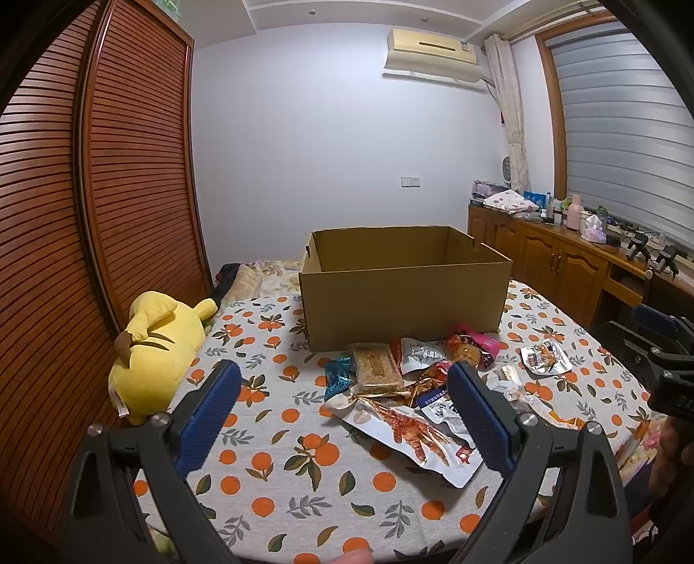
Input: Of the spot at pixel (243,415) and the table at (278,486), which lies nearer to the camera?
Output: Should be the table at (278,486).
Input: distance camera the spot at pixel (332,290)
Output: It's roughly 32.9 cm from the lens.
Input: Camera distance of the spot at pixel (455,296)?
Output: 34.5 cm from the camera.
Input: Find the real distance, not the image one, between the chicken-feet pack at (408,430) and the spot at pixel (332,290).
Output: Close to 18.5 cm.
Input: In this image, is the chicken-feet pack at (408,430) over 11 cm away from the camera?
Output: yes
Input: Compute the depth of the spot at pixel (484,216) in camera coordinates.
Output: The spot at pixel (484,216) sits about 199.2 cm away.
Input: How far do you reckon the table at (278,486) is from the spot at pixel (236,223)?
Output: Somewhere around 223.0 cm.
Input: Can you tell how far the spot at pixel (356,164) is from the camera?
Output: Maybe 201.7 cm.
